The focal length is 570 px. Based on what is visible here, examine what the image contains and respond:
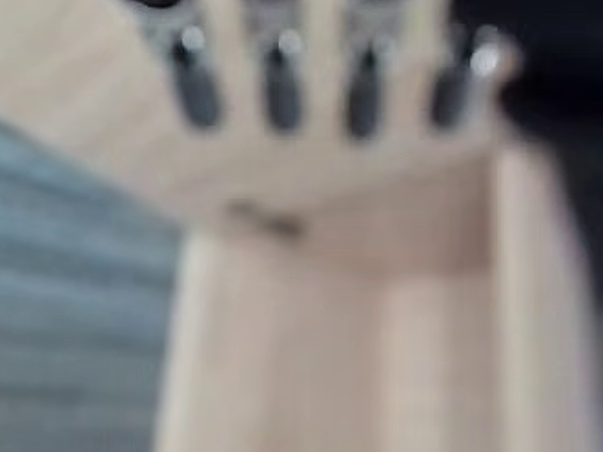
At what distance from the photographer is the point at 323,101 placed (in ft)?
1.266

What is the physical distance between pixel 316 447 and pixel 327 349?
0.107 m

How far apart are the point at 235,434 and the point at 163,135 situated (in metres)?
0.273

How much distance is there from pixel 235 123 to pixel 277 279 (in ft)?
0.734

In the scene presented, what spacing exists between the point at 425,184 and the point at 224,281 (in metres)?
0.225

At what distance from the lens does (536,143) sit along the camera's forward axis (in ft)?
0.251

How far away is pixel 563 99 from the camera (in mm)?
71

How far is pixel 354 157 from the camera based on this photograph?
43.6cm

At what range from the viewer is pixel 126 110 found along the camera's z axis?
0.434 m

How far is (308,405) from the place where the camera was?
0.574 meters

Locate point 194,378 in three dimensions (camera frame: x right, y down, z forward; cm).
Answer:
(-10.0, 14.2, 52.3)

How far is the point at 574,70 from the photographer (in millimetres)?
68

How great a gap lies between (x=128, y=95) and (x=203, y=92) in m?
0.295

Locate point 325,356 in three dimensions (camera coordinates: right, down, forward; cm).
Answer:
(2.6, 14.2, 60.6)

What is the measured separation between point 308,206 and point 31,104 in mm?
226

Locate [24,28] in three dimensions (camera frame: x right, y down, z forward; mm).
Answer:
(-164, -115, 376)

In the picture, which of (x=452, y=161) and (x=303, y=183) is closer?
(x=452, y=161)

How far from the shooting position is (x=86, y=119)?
46.1 cm

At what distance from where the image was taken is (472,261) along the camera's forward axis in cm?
59.0
